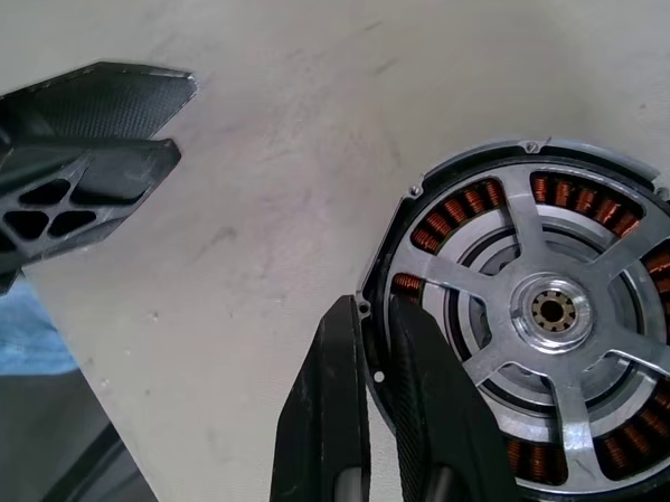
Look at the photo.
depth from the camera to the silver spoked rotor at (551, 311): 92 millimetres
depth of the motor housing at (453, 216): 102 millimetres
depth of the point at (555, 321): 91 millimetres
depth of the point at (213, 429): 158 millimetres
